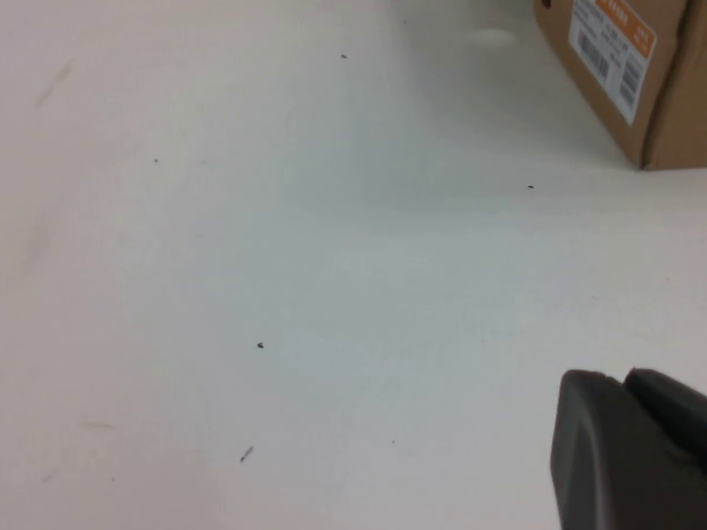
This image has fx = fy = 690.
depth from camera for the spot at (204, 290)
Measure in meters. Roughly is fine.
0.30 m
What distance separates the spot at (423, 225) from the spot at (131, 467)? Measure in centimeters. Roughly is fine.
17 cm
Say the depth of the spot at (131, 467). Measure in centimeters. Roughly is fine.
24 cm
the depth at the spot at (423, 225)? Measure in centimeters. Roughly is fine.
33 cm
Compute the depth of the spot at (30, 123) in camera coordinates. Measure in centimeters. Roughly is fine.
42 cm
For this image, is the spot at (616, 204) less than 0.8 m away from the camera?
Yes
